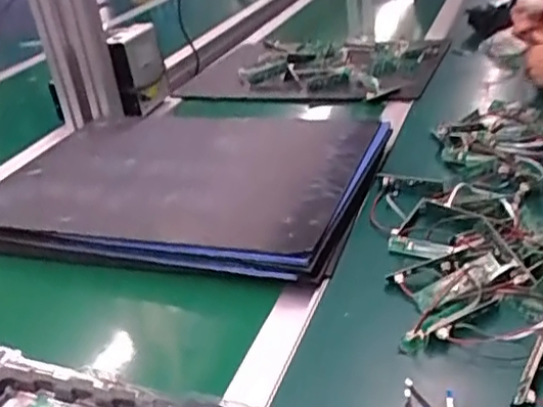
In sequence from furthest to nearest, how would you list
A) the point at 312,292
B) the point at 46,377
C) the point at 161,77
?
the point at 161,77 > the point at 312,292 > the point at 46,377

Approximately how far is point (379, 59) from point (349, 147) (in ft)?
1.671

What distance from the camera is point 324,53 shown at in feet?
4.487

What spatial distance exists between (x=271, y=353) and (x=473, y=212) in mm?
280

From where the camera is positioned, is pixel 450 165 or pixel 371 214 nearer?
pixel 371 214

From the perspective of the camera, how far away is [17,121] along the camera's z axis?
172.2 cm

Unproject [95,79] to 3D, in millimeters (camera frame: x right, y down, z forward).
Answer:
(-297, -209, 1103)

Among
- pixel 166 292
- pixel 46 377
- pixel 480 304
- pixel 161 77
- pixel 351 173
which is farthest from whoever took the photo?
pixel 161 77

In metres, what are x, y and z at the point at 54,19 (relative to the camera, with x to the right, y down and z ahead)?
(-0.354, -0.300, 1.069)

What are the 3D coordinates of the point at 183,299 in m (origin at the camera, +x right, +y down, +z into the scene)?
(-0.100, 0.108, 0.743)

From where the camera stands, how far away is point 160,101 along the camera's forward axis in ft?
4.039

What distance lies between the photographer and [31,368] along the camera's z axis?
21.25 inches

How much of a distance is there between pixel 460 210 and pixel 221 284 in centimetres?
28.4

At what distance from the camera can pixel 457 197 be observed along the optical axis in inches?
30.58

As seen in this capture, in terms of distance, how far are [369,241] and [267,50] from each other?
0.733 meters

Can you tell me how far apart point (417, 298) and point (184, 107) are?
747 mm

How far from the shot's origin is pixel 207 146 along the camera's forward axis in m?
0.944

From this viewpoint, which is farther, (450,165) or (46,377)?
(450,165)

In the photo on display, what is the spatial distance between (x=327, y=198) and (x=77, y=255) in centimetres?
30.7

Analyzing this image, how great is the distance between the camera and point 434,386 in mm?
556

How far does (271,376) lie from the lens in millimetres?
767

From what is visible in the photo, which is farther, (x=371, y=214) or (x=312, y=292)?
(x=371, y=214)

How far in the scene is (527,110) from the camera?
1.007 meters
